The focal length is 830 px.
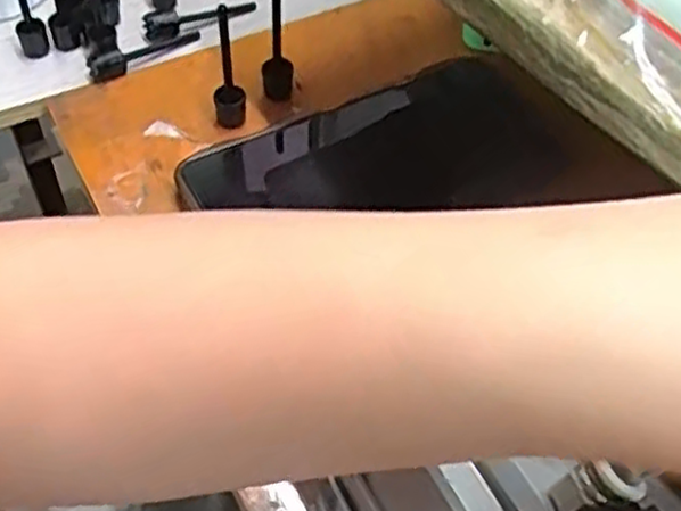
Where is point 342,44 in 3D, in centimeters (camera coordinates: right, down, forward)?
(0.1, -10.7, 42.7)

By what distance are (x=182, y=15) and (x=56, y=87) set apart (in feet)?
0.257

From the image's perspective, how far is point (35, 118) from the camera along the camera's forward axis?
41.3 centimetres

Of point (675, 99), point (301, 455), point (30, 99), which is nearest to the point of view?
point (301, 455)

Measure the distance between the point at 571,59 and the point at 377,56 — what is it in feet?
0.677

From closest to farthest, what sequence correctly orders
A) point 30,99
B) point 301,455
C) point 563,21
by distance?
point 301,455 → point 563,21 → point 30,99

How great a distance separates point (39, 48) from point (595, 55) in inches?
11.72

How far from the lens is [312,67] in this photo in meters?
0.416

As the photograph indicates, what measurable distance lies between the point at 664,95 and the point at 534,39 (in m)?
0.041

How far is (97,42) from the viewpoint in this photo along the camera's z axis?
41.2cm

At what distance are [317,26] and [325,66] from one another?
29 millimetres

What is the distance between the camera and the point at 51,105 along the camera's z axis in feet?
1.335

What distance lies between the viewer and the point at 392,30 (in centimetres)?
43.9

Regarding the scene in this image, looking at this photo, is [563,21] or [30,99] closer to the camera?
[563,21]

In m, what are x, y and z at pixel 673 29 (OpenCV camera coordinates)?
(0.084, -0.058, 0.220)

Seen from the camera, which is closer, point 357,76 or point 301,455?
point 301,455

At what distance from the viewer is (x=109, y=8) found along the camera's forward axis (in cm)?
43.0

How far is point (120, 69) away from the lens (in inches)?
16.17

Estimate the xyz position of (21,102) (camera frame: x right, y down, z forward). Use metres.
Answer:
(-0.158, -0.075, 0.404)

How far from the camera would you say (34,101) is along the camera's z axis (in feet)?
1.329

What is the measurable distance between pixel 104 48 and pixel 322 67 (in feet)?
0.358

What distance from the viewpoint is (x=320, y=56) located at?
421mm

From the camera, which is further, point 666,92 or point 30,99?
point 30,99
